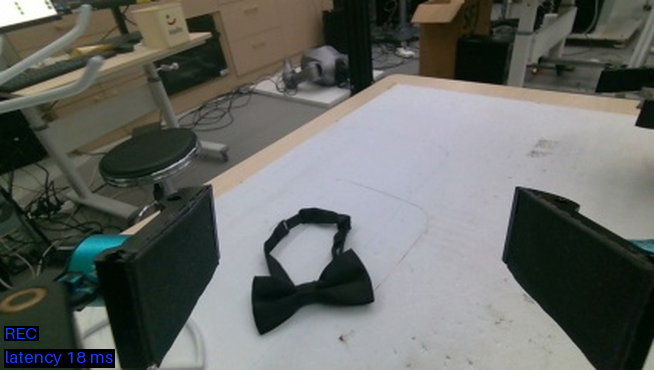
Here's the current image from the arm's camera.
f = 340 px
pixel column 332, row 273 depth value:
0.3 metres
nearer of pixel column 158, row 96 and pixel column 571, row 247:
Pixel column 571, row 247
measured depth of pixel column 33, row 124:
1.4 metres
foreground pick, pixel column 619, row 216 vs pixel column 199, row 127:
Pixel column 619, row 216
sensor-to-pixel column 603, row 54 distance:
2.3 metres
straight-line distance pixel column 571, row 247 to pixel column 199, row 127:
2.5 metres
